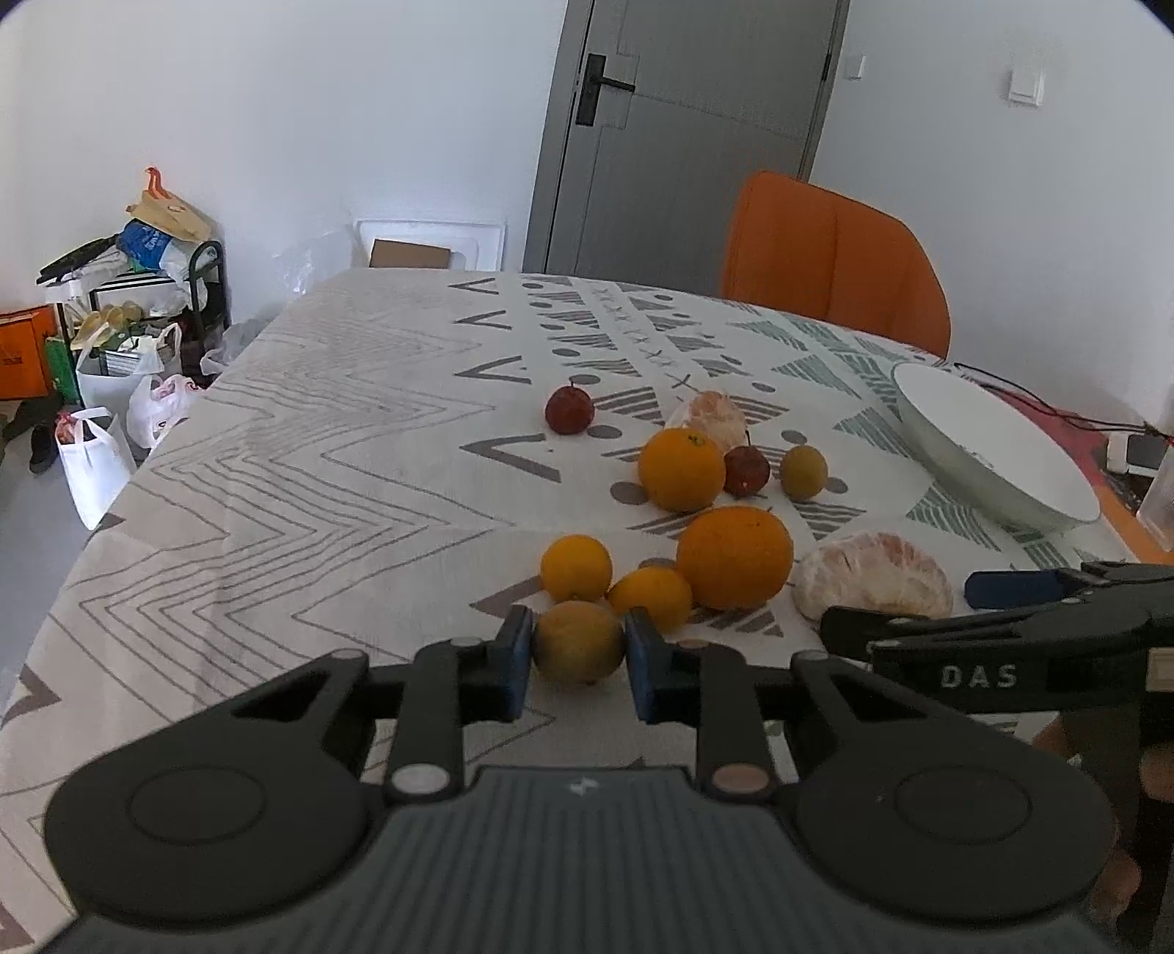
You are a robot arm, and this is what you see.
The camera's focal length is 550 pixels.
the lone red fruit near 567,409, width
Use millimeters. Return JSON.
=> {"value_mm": 26}
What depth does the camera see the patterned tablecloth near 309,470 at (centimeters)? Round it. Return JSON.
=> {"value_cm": 22}
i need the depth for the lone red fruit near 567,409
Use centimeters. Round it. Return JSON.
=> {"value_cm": 27}
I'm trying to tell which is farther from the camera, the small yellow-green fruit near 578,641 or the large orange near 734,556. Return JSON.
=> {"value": "large orange"}
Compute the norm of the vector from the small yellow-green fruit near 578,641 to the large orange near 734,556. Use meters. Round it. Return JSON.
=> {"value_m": 0.07}
